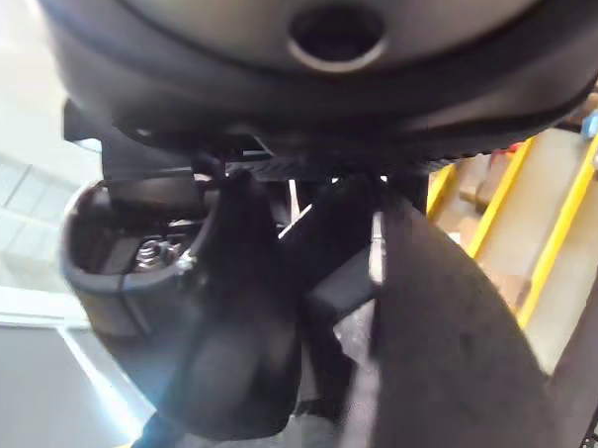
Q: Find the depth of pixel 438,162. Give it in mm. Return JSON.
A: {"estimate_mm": 72}
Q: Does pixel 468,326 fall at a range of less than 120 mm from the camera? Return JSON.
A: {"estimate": true}
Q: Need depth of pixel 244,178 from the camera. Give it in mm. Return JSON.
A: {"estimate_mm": 69}
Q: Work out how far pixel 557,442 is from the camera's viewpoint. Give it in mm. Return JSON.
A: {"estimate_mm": 64}
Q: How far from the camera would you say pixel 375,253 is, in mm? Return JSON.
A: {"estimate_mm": 64}
